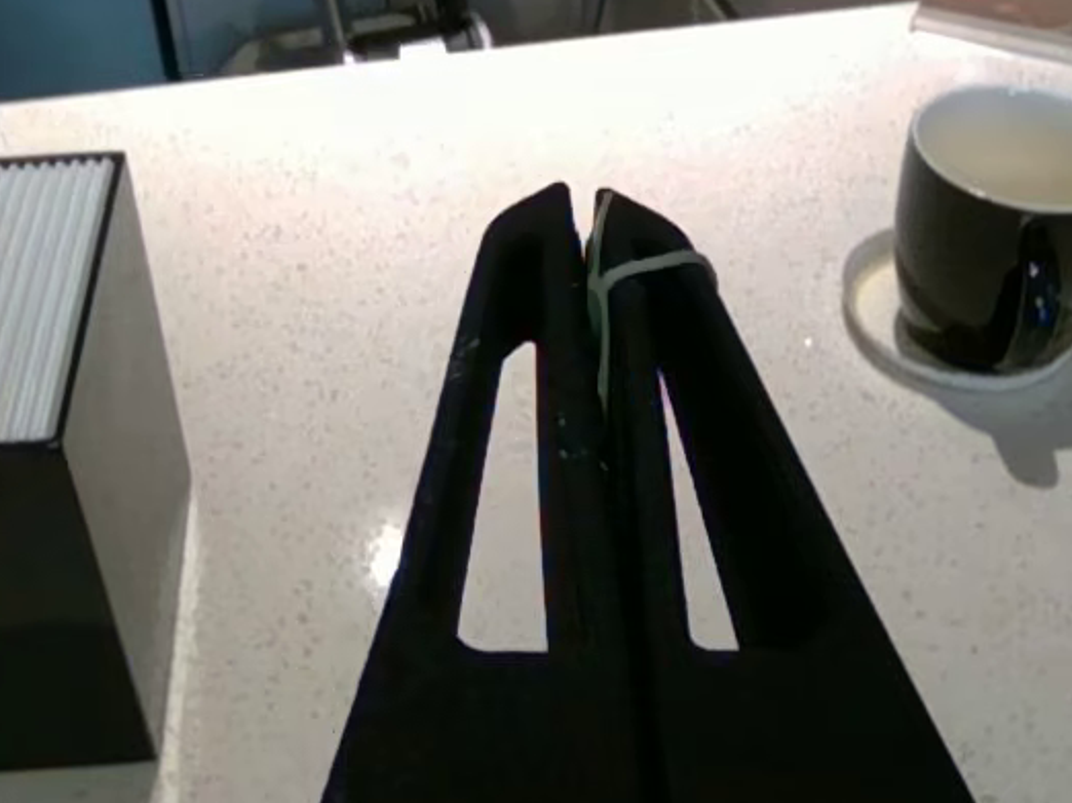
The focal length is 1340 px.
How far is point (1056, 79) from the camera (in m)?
0.732
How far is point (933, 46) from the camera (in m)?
0.763
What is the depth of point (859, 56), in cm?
75.7
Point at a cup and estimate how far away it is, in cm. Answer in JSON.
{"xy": [1017, 224], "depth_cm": 49.7}
